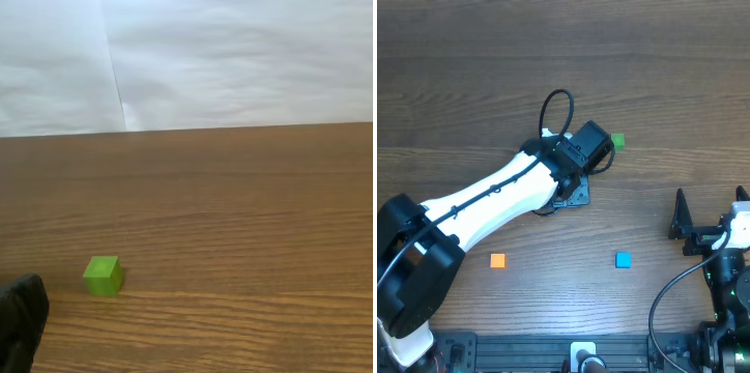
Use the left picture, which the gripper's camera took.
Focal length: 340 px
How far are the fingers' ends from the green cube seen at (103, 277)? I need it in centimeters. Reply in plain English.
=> The distance from the fingertips to the green cube seen at (103, 277) is 24 cm.
